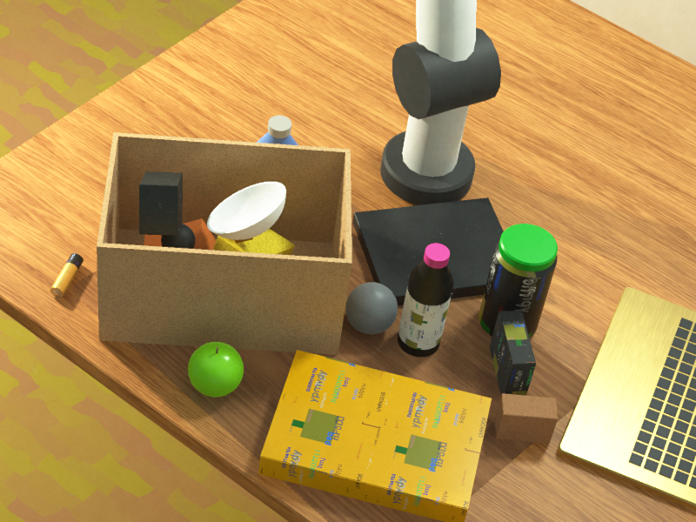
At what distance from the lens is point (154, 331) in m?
1.845

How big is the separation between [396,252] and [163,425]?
40.2 cm

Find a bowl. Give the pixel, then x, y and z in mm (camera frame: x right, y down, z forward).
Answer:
(248, 211), at (-125, -62, 1866)

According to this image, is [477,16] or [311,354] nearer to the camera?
[311,354]

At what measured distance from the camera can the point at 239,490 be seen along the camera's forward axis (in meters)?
2.462

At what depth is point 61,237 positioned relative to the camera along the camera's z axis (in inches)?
77.57

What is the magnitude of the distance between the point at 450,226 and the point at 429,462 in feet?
1.349

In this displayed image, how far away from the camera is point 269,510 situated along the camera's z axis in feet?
8.010

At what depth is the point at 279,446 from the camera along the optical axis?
5.676ft

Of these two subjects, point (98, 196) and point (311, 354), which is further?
point (98, 196)

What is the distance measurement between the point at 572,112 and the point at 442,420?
0.674 m

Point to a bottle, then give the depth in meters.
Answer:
(426, 303), 1.818 meters

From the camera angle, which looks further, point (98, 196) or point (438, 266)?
point (98, 196)

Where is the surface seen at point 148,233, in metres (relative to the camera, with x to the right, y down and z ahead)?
(-0.241, -0.033, 1.793)

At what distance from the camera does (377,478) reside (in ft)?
5.624

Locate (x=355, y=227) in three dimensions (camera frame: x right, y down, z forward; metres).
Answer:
(0.010, -0.046, 2.035)

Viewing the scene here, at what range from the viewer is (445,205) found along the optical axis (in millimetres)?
2060

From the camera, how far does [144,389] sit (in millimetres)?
1812

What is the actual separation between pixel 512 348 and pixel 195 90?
26.69 inches
